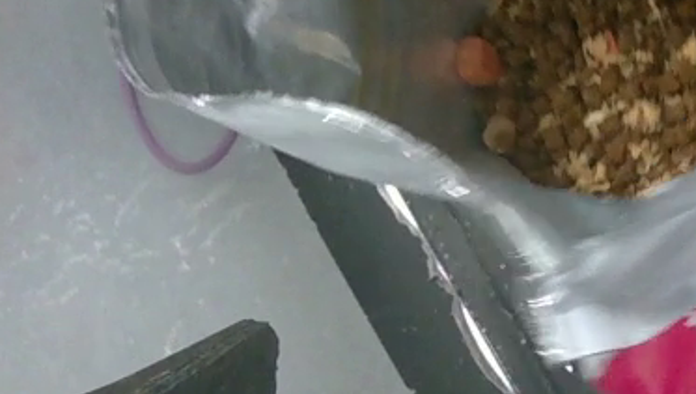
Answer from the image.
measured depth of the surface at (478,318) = 43.8 cm.
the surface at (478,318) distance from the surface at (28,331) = 33.7 cm.
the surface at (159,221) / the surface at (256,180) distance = 7.9 cm.
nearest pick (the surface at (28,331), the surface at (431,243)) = The surface at (431,243).
